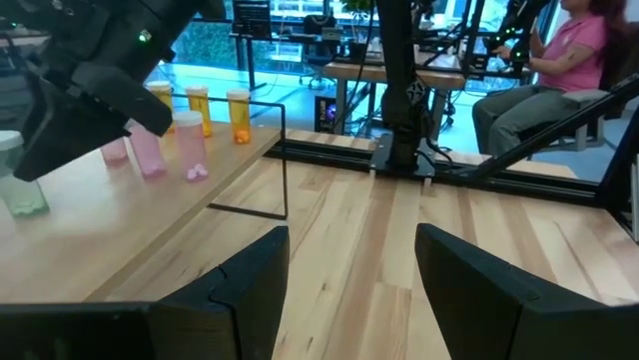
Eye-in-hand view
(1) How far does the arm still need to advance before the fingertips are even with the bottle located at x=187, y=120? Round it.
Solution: 0.19 m
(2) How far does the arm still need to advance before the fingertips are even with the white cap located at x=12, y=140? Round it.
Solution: 0.12 m
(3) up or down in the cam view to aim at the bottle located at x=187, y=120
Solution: up
